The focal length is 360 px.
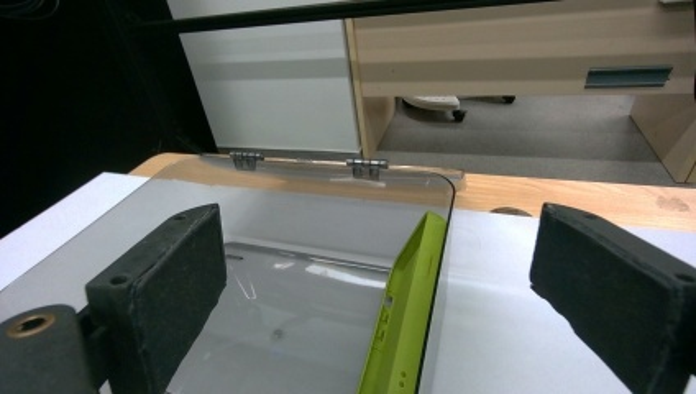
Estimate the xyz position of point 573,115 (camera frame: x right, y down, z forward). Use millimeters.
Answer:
(1111, -397, 1736)

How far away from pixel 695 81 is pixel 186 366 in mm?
1464

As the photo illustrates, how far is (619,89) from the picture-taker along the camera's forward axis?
1.15 meters

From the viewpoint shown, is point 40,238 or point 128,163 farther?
point 128,163

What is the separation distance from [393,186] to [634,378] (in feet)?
0.63

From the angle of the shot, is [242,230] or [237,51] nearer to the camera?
[242,230]

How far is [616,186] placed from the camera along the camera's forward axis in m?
0.38

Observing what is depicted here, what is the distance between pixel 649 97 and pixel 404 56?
1096mm

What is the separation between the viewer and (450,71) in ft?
4.20

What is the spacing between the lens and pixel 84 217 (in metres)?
0.43

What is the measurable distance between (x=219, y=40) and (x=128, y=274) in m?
1.60

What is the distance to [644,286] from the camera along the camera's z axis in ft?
0.21

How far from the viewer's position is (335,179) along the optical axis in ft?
0.89

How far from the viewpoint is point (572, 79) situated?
1.18 meters

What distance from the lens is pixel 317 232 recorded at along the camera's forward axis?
0.35 m

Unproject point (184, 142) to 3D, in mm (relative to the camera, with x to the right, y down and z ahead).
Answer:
(-708, -239, 1550)
